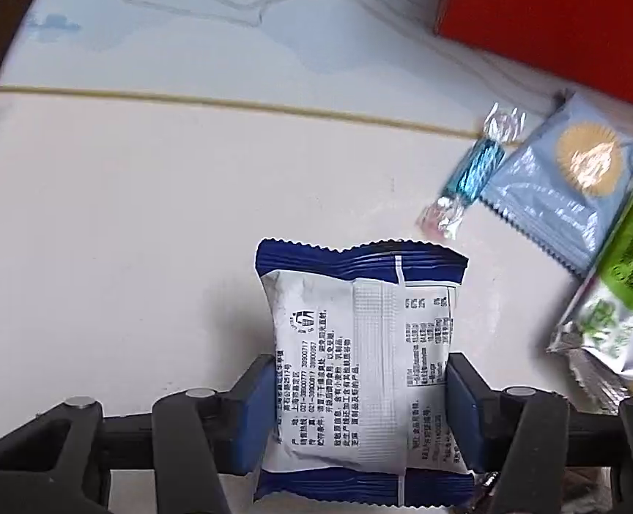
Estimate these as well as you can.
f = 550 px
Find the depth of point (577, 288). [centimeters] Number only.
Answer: 22.3
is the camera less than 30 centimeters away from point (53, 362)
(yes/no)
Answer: yes
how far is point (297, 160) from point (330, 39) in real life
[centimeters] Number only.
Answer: 7.0
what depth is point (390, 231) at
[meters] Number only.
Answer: 0.223
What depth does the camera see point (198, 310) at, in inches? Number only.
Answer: 8.1
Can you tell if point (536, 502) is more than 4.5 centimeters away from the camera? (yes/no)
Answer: yes
